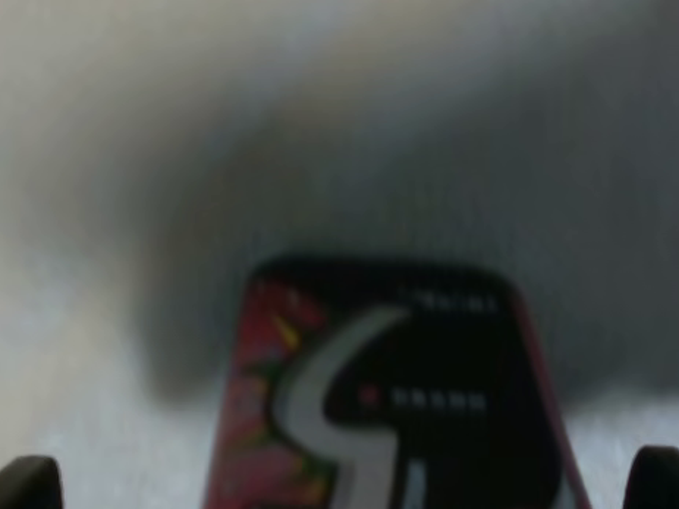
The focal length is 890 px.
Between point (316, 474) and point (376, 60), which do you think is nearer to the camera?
point (316, 474)

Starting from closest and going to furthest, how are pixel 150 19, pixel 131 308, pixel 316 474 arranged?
pixel 316 474, pixel 150 19, pixel 131 308

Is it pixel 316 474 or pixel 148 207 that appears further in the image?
pixel 148 207

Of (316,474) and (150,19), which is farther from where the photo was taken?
(150,19)

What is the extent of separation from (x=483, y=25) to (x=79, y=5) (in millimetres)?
53

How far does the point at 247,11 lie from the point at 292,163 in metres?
0.02

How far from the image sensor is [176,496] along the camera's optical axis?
160mm

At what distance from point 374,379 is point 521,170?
0.04 metres

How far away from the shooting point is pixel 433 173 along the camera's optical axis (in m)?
0.13

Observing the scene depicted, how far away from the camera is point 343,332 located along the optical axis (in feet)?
0.39

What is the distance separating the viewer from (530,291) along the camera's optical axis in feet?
0.47

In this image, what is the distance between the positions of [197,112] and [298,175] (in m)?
0.02

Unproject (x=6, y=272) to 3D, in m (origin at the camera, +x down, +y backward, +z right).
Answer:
(0.003, -0.138, -0.052)

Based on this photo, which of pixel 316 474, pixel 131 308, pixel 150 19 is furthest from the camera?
pixel 131 308

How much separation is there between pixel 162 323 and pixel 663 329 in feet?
0.26

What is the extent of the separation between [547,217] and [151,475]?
8.2cm

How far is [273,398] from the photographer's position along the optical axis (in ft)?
0.35

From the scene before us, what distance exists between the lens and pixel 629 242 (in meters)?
0.14

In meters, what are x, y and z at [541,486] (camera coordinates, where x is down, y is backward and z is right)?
(0.025, -0.096, 0.021)

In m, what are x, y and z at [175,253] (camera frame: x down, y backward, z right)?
(0.000, -0.137, -0.025)

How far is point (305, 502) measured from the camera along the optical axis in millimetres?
91

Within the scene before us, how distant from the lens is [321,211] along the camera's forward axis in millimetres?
135

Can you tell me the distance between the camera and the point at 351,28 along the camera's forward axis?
121 millimetres
